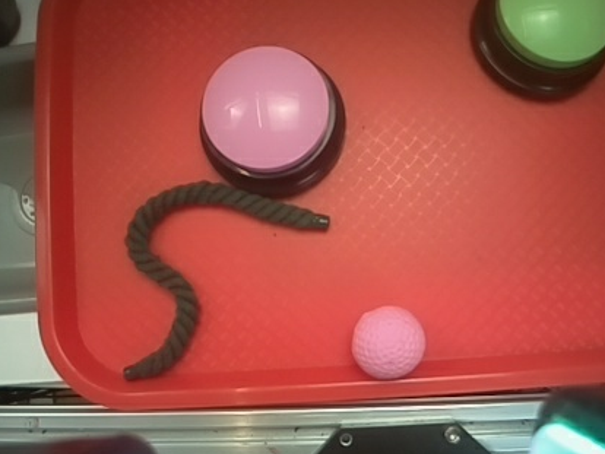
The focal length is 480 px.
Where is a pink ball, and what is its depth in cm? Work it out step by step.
Location: (389, 339)
Edge pixels: (388, 305), (388, 380)
Span in pixels = 380 − 305 = 75 px
True span ≈ 4.2 cm
Depth = focal length × true span / span in pixels = 480 × 4.2 / 75 = 26.9 cm
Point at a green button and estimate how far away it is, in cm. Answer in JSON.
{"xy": [556, 8], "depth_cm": 27.0}
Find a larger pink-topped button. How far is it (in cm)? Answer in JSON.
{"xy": [266, 108], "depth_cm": 26.1}
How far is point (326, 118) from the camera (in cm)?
26.5
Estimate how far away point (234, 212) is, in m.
0.291
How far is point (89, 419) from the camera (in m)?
0.284
